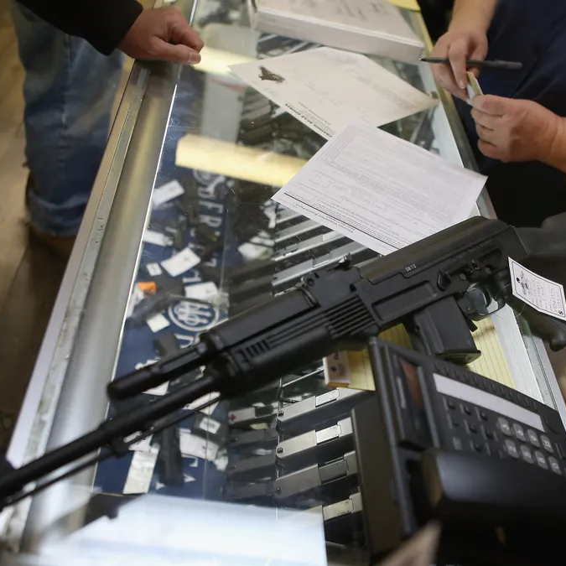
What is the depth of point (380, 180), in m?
0.868
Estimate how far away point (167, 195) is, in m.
0.791
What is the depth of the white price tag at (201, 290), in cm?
78.3
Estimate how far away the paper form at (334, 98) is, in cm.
104.1
